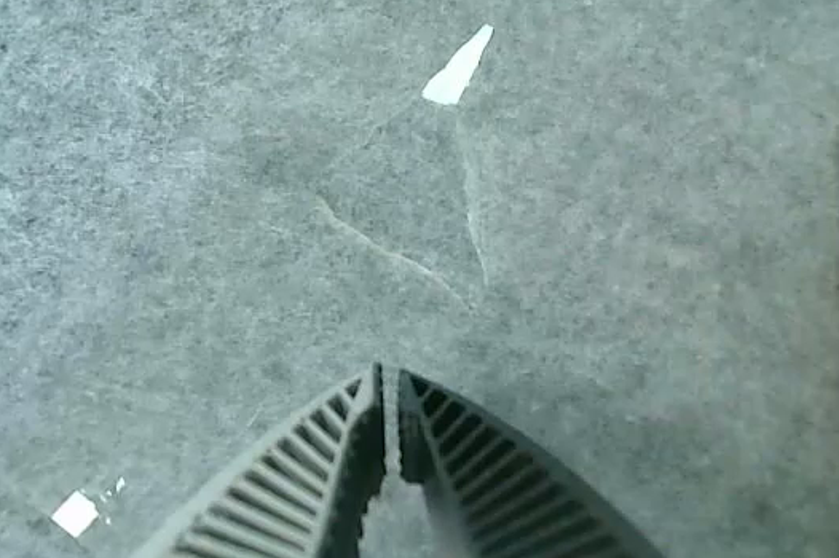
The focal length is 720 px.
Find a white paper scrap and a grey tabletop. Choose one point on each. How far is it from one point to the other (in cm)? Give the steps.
White paper scrap: at (456, 67), depth ≈ 17.9 cm
Grey tabletop: at (155, 177), depth ≈ 17.4 cm
Offset in the image plane ≈ 7.8 cm
Depth offset = 17.9 - 17.4 = 0.5 cm
Distance = √(offset in the image plane² + depth offset²) = √(7.8² + 0.5²) = 7.8 cm
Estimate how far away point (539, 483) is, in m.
0.10
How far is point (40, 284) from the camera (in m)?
0.17
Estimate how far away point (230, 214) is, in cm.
17.1
